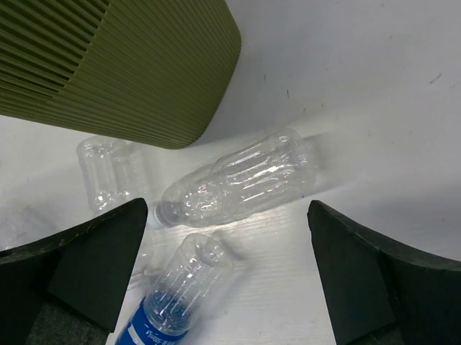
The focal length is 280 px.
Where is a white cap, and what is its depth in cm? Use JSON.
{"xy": [154, 222], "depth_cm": 35.1}
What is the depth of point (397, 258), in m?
0.073
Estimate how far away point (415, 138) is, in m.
0.279
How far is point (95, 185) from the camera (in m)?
0.352
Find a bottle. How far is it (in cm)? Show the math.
Pixel: (200, 266)
Edges: (153, 284), (198, 315)
Apparent span = √((198 - 153)² + (315 - 284)²) = 55 px
True span ≈ 6.1 cm
Distance = focal length · true span / apparent span = 280 · 6.1 / 55 = 31.1 cm
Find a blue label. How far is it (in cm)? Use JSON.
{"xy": [138, 330], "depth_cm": 29.6}
